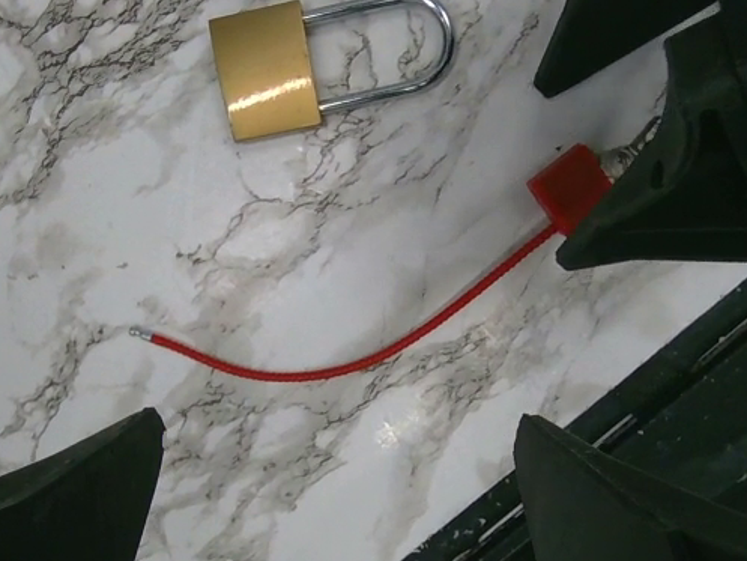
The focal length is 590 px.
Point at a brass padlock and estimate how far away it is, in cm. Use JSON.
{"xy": [266, 69], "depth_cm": 27.9}
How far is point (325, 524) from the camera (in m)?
0.36
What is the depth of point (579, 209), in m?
0.28
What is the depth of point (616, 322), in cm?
31.7
